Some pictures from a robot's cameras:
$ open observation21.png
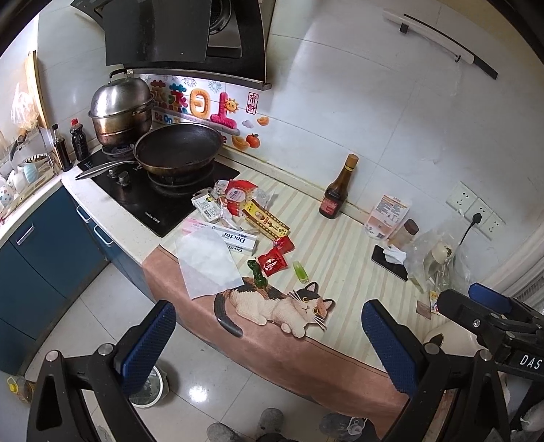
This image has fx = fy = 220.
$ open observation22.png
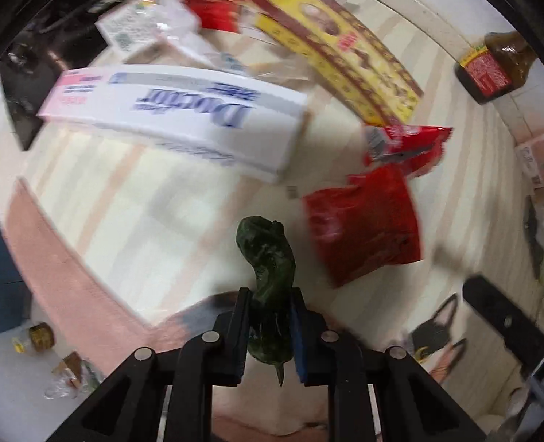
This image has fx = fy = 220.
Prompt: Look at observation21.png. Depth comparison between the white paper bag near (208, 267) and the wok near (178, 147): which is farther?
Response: The wok

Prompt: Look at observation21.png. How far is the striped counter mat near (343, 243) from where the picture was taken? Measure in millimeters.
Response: About 705 millimetres

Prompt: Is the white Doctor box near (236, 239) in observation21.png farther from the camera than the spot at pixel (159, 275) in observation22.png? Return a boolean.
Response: True

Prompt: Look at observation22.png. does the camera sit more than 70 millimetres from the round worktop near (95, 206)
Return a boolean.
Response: True

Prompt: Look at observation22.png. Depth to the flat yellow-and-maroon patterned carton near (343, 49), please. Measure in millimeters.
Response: About 134 millimetres

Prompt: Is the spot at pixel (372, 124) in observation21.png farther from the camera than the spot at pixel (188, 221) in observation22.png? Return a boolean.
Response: True

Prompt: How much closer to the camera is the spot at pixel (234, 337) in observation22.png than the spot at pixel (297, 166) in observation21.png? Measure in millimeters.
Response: 722 millimetres

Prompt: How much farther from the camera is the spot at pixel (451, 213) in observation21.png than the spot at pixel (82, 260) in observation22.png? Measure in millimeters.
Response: 442 millimetres

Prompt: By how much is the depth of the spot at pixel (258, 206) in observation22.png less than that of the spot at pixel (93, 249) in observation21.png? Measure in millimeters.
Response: 880 millimetres

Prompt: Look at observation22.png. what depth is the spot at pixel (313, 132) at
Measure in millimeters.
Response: About 156 millimetres

